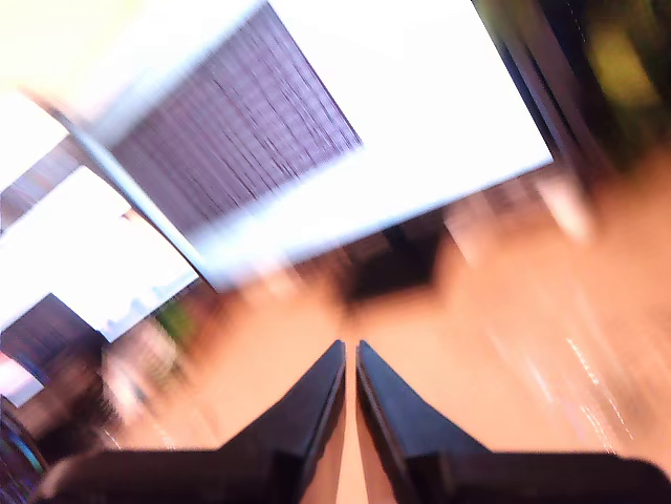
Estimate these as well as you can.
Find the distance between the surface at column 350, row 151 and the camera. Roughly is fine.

about 0.50 m

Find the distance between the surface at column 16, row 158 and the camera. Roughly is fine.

about 0.65 m

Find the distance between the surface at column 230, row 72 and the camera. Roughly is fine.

about 0.47 m

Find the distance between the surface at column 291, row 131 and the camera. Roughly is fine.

about 0.50 m

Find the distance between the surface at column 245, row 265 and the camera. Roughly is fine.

about 0.68 m

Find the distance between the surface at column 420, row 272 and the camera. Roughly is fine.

about 0.55 m

